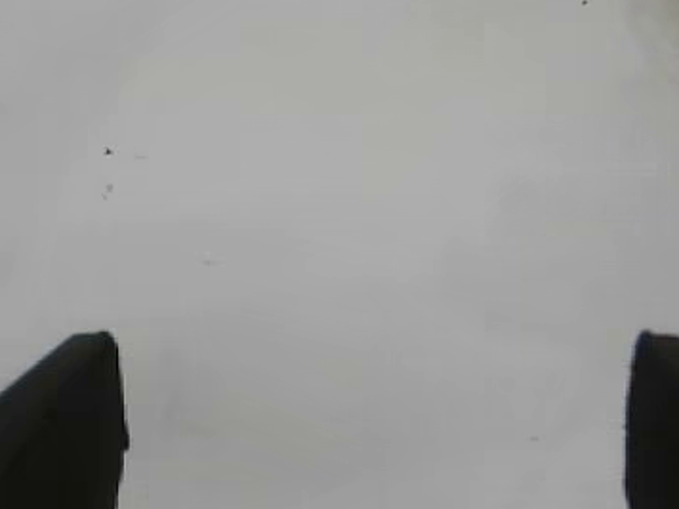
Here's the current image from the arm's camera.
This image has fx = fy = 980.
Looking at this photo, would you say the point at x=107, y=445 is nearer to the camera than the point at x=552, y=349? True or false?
true

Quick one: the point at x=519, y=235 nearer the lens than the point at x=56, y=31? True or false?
true

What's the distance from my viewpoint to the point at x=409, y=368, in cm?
~36.8 centimetres

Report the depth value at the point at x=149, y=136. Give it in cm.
~42.7 centimetres

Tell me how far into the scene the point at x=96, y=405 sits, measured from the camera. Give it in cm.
~11.4 centimetres

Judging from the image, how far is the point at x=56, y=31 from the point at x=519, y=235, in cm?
~23.5 centimetres

